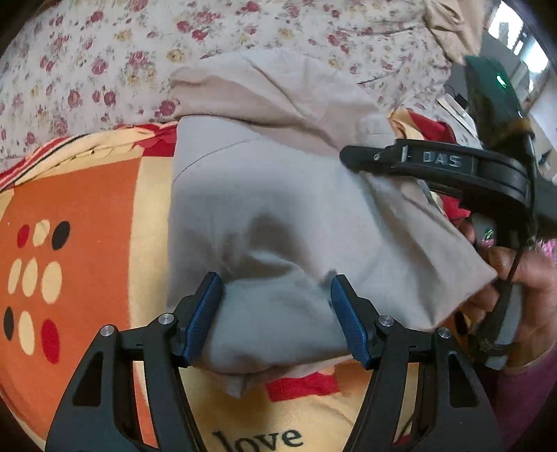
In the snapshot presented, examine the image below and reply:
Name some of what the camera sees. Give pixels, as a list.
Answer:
- floral sheet (216, 38)
- pale grey-beige garment (278, 194)

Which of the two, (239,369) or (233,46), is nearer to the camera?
(239,369)

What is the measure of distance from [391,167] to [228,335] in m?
0.139

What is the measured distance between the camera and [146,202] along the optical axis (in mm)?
174

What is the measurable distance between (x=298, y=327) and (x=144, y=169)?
0.216 m

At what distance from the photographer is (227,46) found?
0.218m

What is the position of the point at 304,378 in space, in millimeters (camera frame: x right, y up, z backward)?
(19, -100, -117)

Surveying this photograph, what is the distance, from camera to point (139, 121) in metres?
0.231

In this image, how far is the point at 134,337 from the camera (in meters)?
0.064

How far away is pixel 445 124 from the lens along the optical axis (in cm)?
27.2

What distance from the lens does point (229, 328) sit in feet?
0.304

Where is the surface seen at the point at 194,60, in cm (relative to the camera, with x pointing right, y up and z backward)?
(-11.2, 23.0, -21.1)

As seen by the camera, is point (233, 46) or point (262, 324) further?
point (233, 46)

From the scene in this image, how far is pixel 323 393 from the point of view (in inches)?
4.42

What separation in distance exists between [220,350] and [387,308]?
0.312 ft

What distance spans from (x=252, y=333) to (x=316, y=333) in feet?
0.101

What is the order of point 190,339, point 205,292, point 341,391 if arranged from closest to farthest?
point 190,339, point 205,292, point 341,391

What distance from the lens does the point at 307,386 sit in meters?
0.114
